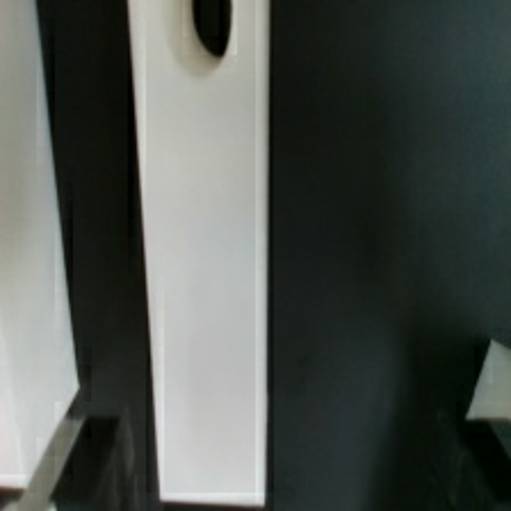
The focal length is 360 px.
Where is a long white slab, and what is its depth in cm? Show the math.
Position in the image: (201, 274)
Edge pixels: (144, 253), (265, 253)
Size in the image = 265 − 144 = 121 px
Actual size ≈ 3.1 cm
Depth = focal length × actual size ÷ size in the image = 360 × 3.1 ÷ 121 = 9.2 cm
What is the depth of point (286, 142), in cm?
11.4
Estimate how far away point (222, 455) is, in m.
0.102
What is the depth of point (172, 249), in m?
0.091
